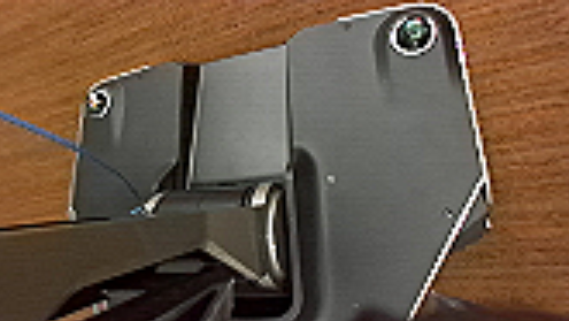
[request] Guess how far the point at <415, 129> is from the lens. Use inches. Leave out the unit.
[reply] 15.6
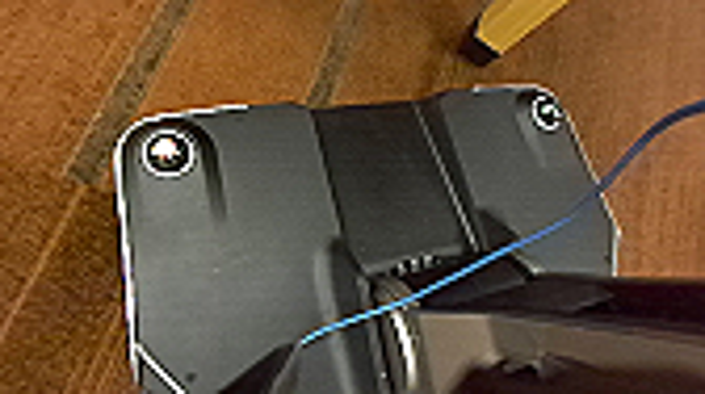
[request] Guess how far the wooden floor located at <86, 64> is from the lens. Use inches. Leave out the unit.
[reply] 25.9
